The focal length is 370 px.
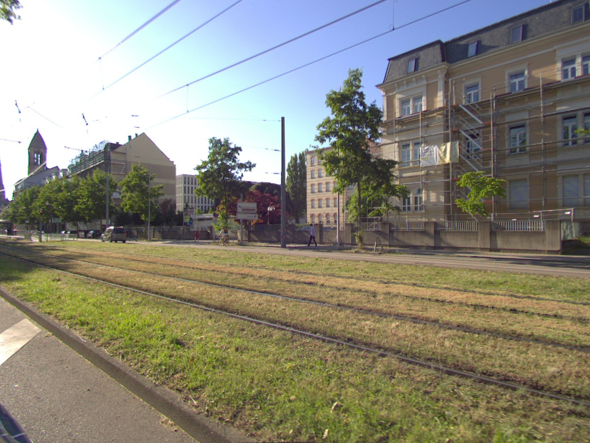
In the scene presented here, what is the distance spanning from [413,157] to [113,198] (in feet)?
195

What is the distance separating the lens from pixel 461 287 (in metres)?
8.21

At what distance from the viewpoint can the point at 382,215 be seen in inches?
1458

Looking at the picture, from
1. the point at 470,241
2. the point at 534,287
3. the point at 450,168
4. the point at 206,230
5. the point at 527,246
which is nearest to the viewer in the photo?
the point at 534,287

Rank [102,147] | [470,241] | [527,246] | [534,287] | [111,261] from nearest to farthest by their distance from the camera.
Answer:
[534,287], [111,261], [527,246], [470,241], [102,147]

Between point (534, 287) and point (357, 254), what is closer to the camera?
point (534, 287)

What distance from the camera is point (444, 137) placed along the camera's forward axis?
1305 inches

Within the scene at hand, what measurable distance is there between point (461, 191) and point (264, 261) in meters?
24.0

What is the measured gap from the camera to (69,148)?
63.8 ft

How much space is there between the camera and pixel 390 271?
11.5 m

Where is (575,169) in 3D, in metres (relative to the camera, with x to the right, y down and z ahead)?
(19.89, -3.59, 26.99)

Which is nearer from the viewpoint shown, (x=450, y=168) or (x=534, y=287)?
(x=534, y=287)

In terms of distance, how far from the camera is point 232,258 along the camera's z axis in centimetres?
1684

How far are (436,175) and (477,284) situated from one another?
26190 mm

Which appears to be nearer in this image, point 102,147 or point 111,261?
point 111,261

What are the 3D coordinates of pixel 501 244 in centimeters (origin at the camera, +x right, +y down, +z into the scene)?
(1215, 133, 2220)

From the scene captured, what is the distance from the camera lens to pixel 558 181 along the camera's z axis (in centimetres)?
2776

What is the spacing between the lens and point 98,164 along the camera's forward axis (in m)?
71.7

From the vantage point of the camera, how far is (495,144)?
30.8 m

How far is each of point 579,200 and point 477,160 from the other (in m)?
7.59

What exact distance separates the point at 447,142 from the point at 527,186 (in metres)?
7.44

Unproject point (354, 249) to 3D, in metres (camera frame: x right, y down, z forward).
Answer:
(4.02, 1.83, 25.15)

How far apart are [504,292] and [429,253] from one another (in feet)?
51.8
